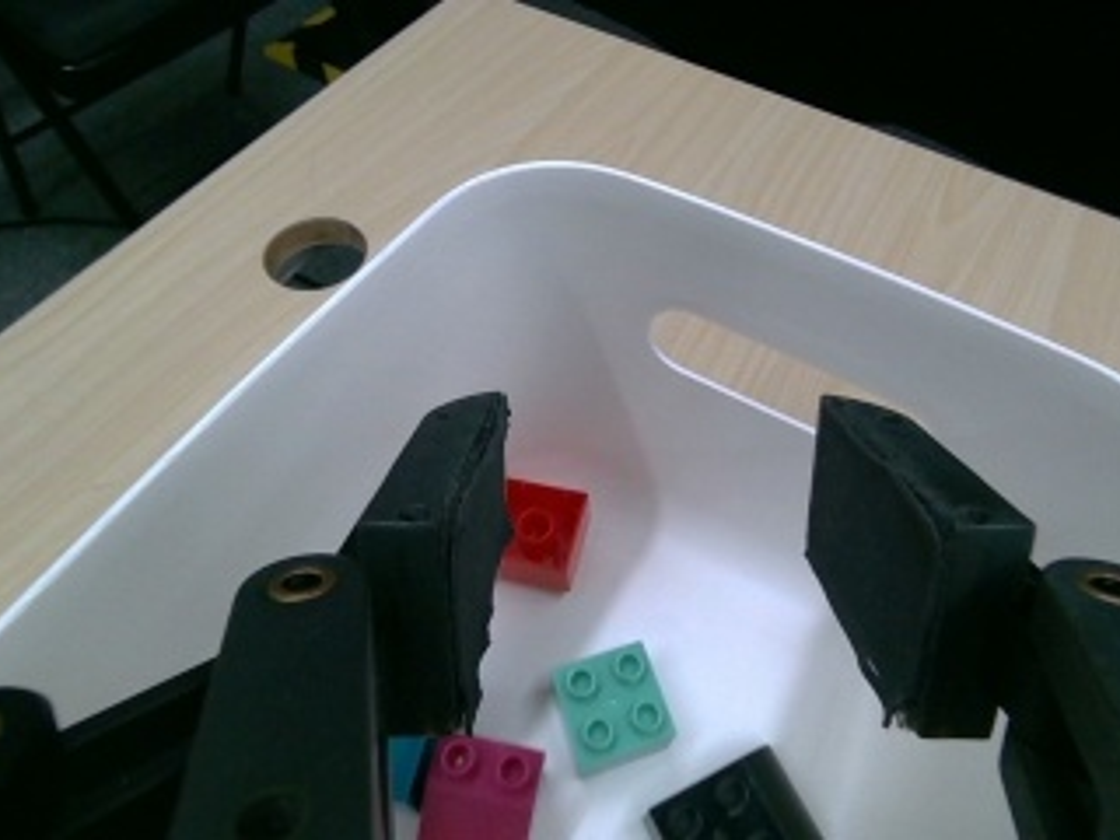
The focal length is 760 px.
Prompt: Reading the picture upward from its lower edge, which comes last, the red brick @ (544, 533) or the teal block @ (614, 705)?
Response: The red brick.

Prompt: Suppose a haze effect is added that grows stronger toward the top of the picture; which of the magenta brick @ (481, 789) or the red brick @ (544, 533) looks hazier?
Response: The red brick.

